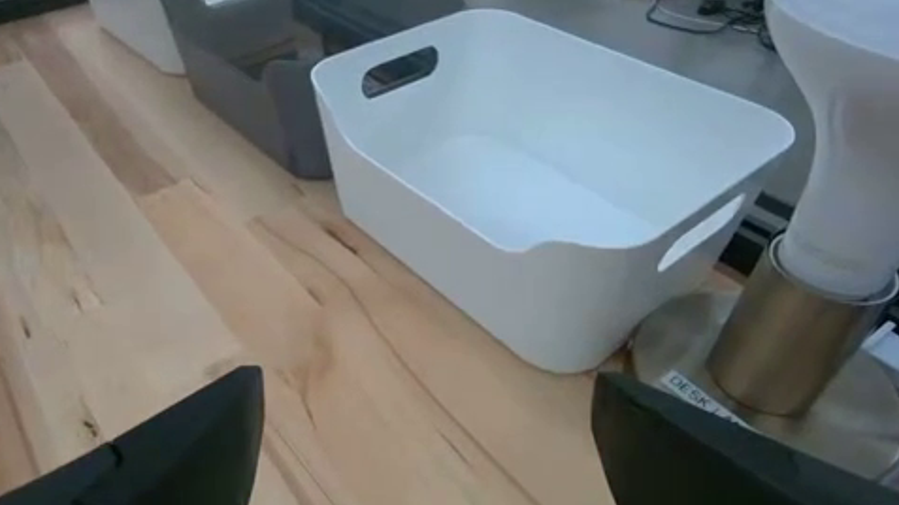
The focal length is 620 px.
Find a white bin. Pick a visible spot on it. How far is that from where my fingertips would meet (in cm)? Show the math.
Where the fingertips would meet: pixel (432, 394), depth ≈ 10.9 cm
White bin: pixel (560, 193), depth ≈ 36.3 cm
Ahead = object depth - fingertip depth = 36.3 - 10.9 = 25.4 cm
Right of the fingertips ≈ 10.1 cm
Down from the fingertips ≈ -7.6 cm
Straight-line distance = √(ahead² + right² + down²) = √(25.4² + 10.1² + (-7.6)²) = 28.4 cm
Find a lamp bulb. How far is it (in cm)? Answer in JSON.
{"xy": [881, 117], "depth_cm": 14.3}
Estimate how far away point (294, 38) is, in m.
0.536
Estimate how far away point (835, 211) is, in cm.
18.2
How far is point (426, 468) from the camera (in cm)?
24.1
